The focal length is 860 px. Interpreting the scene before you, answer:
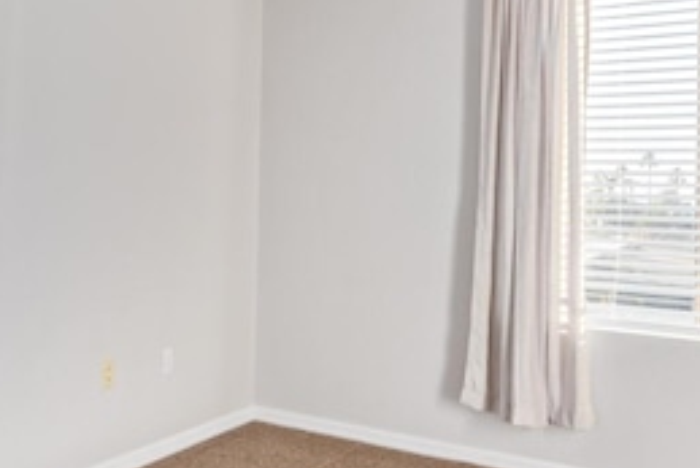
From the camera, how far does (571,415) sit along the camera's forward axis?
3.64 m

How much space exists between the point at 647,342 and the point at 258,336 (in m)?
1.82

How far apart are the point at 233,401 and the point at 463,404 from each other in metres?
1.13

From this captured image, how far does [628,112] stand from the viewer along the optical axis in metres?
3.64

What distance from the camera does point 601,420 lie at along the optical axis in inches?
144

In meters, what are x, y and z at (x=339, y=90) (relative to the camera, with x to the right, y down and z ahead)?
(-0.07, -0.69, 4.16)

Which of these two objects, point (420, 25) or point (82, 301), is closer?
point (82, 301)

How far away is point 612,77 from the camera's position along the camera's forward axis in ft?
12.0

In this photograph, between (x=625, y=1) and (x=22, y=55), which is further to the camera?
(x=625, y=1)

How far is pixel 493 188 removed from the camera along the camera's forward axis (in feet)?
12.2

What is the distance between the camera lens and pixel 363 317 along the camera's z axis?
4.13m

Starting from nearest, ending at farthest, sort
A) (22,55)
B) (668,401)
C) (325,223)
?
(22,55), (668,401), (325,223)

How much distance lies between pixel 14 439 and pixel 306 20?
2433mm

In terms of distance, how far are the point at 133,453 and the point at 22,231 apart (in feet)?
3.78

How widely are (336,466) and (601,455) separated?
3.50 ft

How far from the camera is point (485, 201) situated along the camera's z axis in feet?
12.3

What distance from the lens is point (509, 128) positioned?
369cm

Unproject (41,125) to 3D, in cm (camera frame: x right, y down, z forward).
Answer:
(-112, -39, 297)

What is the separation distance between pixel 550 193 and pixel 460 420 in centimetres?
108

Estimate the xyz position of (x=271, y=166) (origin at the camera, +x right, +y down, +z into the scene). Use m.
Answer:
(-0.41, -0.34, 4.34)

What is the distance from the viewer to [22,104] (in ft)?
9.46

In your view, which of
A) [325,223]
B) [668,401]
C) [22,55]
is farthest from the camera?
[325,223]
